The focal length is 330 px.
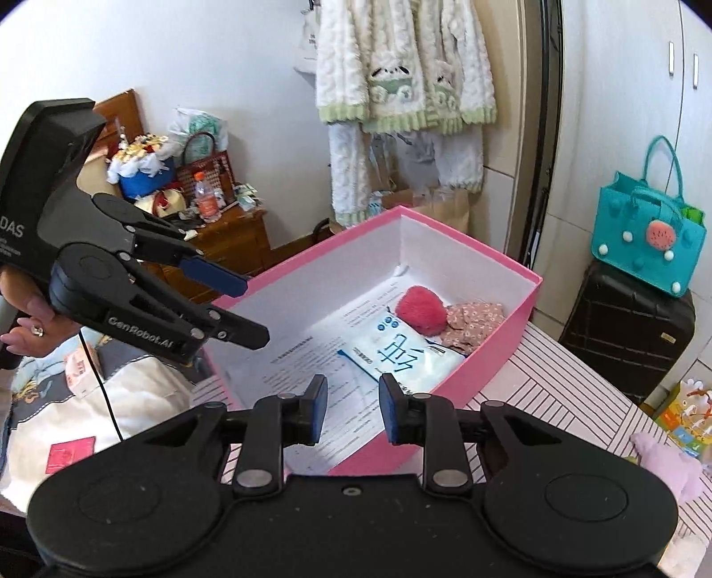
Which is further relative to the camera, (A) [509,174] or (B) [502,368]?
(A) [509,174]

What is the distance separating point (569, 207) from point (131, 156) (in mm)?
1380

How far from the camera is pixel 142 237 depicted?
7.30 inches

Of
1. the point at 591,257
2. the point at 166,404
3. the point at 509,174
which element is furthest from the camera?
the point at 509,174

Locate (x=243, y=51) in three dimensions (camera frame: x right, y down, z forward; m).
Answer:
(-0.422, -1.012, 0.965)

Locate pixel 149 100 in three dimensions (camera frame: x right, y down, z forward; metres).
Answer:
(-0.751, -0.779, 0.888)

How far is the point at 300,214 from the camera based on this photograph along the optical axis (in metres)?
1.557

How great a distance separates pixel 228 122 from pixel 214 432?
54.60 inches

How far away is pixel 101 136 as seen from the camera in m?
0.828

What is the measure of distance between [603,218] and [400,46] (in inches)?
26.22

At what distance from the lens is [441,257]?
1.281 feet

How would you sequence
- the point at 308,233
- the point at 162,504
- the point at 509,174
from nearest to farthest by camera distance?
the point at 162,504
the point at 509,174
the point at 308,233

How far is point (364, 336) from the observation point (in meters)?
0.372

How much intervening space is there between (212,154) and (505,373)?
1209mm

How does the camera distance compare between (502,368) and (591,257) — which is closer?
(502,368)

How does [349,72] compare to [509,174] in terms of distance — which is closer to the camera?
[349,72]

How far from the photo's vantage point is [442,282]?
16.20 inches

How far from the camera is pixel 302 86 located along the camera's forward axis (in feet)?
3.899

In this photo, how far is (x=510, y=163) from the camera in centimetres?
99.5

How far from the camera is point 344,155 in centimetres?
88.2

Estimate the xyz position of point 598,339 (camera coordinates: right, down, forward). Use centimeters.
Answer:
(66.0, 8.1, 70.2)

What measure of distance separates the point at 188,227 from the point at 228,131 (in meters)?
0.488

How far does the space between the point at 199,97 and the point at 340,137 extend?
26.33 inches
